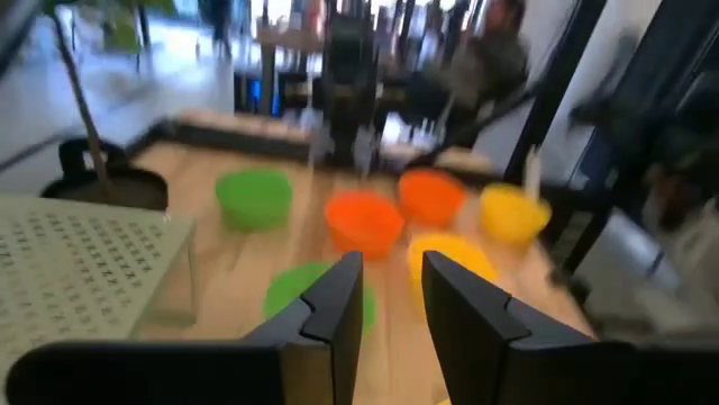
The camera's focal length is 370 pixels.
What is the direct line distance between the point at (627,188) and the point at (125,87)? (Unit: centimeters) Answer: 386.2 cm.
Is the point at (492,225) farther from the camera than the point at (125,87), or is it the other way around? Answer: The point at (125,87).
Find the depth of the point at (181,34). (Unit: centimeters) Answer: 442.0 cm.
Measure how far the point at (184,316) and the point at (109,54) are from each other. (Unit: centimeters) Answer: 469.2 cm.
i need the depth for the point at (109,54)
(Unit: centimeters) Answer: 391.6 cm.
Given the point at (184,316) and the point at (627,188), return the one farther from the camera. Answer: The point at (627,188).
